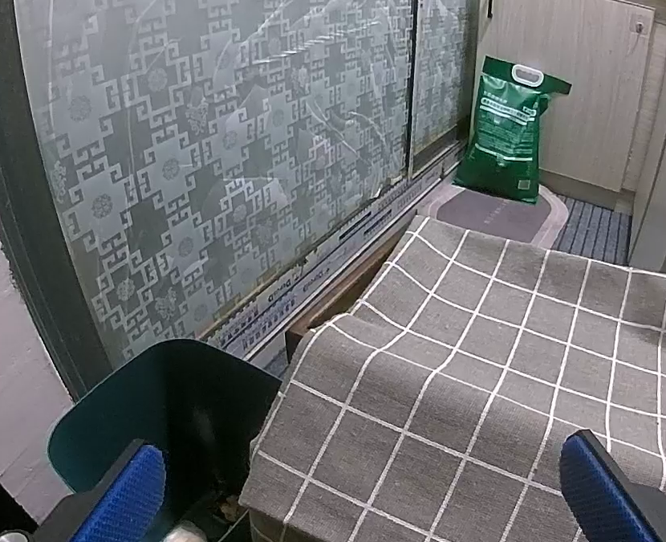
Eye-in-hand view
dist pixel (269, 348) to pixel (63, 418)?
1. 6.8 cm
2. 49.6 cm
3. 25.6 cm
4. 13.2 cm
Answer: 2
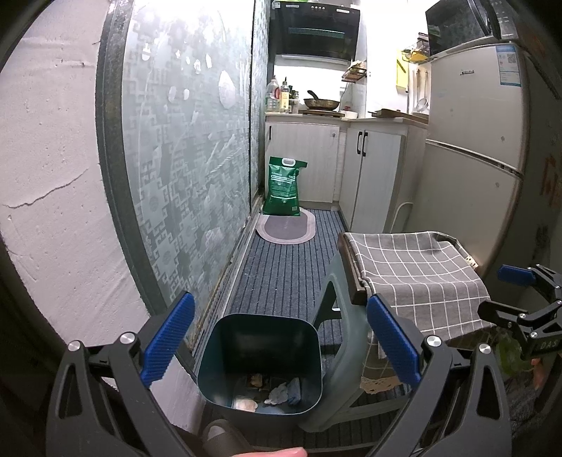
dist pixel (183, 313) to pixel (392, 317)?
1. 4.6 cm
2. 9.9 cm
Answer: 2
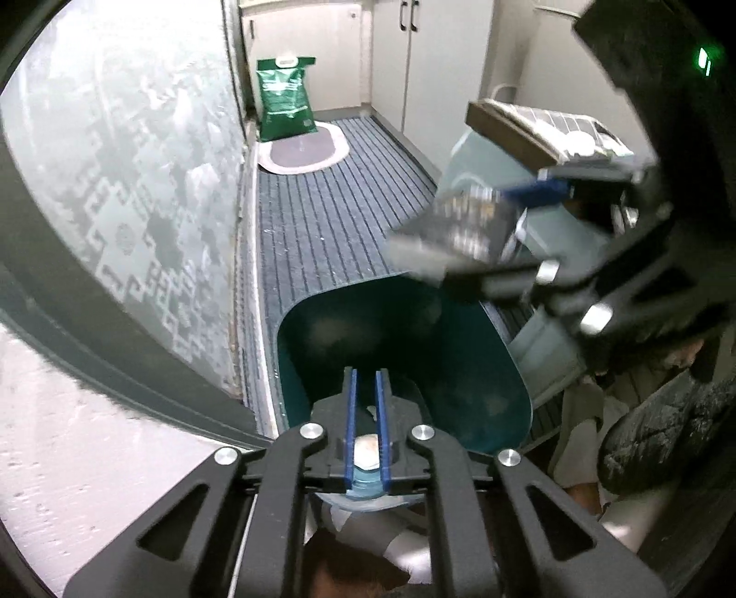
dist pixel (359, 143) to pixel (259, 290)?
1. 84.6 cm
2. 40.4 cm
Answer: 1
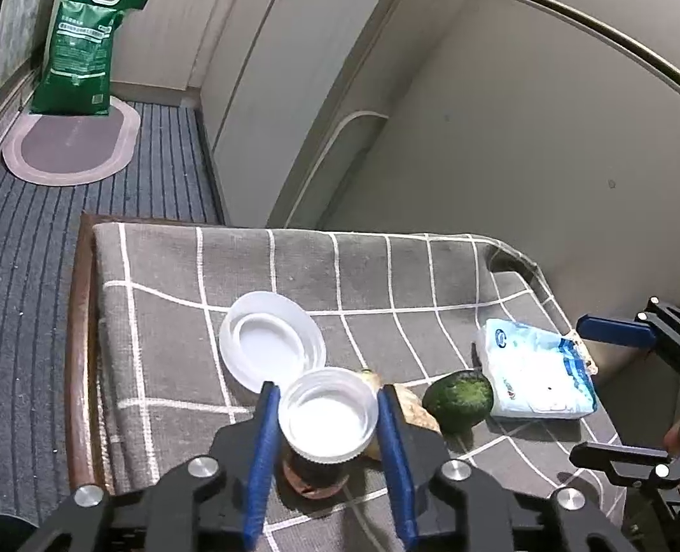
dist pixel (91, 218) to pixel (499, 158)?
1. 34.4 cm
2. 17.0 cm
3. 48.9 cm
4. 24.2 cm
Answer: 1
